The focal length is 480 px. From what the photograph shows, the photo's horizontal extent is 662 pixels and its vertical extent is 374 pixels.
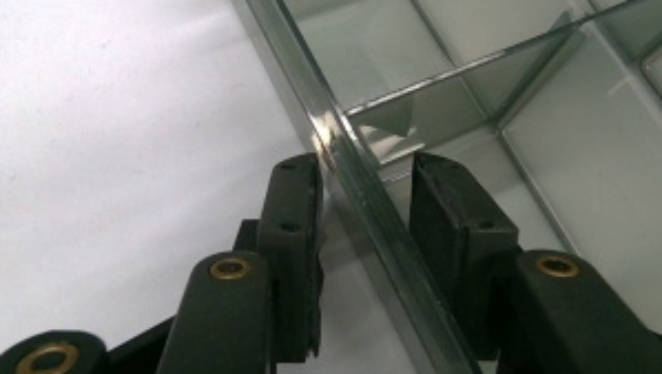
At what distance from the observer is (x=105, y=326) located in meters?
0.10

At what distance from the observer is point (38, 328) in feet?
0.32

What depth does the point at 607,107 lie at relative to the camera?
0.285 ft

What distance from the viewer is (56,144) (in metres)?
0.11

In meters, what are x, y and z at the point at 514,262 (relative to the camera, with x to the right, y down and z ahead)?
(0.026, 0.011, 0.067)

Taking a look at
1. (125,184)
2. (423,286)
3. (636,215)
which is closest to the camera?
(423,286)

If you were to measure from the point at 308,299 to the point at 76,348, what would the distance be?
31 millimetres

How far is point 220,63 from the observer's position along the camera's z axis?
4.89 inches

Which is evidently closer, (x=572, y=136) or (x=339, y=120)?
(x=339, y=120)

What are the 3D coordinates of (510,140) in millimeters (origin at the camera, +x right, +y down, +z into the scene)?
(45, -12, 119)

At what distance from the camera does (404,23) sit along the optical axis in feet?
0.43

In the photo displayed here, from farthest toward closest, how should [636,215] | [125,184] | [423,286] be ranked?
[125,184] → [636,215] → [423,286]

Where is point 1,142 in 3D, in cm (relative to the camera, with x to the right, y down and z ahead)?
(-7.8, -1.0, 11.2)

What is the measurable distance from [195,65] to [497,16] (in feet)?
0.24

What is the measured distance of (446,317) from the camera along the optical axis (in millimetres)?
60

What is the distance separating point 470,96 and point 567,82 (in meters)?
0.02

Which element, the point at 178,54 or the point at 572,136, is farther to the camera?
the point at 178,54

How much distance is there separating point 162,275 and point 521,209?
0.09 metres

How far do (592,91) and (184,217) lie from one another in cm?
8.8

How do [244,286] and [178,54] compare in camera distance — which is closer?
[244,286]

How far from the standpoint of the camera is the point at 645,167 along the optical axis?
0.08m

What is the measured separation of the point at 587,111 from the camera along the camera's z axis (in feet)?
0.30

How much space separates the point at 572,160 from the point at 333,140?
58mm
